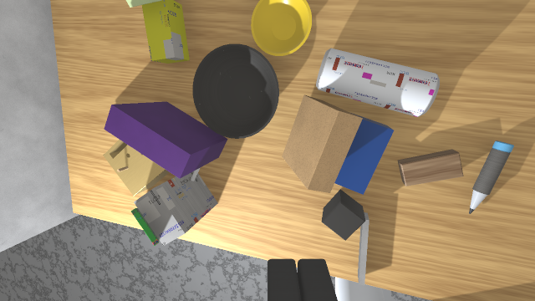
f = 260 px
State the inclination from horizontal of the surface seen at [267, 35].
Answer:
40°
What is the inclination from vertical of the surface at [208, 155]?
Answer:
0°
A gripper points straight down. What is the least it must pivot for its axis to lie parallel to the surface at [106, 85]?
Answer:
90°
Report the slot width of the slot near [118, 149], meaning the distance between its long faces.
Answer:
0.4in
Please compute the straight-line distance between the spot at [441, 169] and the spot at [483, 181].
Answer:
2.1in
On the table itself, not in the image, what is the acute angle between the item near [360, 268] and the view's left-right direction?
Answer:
89°
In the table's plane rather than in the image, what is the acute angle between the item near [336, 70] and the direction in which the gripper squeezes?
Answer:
15°
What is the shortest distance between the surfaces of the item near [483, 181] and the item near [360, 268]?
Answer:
5.0in
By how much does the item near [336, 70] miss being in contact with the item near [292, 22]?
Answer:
1.2in
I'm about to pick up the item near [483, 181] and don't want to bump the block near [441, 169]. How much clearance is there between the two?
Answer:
0.9in
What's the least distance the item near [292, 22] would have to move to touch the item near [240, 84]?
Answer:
0.3in
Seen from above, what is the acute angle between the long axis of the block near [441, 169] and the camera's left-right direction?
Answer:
17°
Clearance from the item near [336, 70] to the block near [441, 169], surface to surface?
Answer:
2.2in
